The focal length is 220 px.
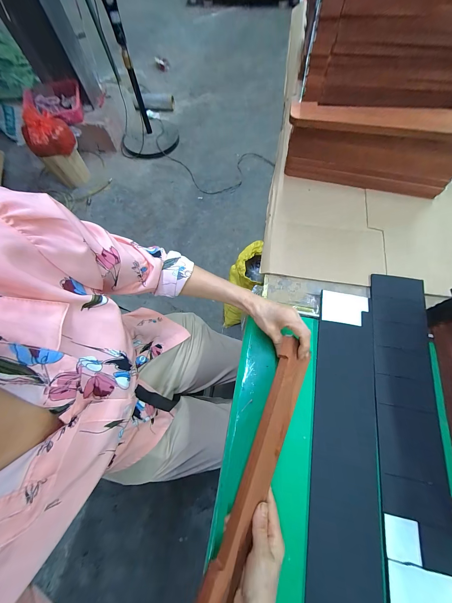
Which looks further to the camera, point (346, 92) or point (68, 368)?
point (346, 92)

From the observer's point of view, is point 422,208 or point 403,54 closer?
point 403,54

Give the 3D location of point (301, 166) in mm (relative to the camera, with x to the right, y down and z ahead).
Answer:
(183, -329, 538)

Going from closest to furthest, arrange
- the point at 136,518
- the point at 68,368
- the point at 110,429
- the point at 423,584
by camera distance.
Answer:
1. the point at 68,368
2. the point at 110,429
3. the point at 423,584
4. the point at 136,518

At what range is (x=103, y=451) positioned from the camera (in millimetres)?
226

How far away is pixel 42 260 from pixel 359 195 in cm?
62.6

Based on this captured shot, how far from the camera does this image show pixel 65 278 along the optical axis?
213mm

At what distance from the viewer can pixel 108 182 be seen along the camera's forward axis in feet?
5.288

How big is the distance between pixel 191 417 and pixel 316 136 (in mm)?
683

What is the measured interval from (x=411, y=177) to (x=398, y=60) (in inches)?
8.16

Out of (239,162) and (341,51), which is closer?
(341,51)

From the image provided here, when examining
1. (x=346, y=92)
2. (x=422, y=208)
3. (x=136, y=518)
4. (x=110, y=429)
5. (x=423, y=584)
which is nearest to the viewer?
(x=110, y=429)

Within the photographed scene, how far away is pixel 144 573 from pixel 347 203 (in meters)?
1.382

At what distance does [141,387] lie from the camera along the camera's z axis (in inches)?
15.99

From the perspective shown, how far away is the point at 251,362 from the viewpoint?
411 mm

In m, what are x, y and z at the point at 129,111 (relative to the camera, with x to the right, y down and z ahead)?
(-0.775, -1.526, 1.774)

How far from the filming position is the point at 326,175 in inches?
21.22

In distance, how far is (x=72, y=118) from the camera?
147.2 centimetres

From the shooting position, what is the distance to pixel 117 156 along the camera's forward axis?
5.375ft

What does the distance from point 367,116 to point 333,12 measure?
0.163 meters

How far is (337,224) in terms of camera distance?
0.498 metres

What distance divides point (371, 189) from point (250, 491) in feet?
2.147

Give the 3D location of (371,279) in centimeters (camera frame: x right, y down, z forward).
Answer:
(29.8, -4.5, 45.3)
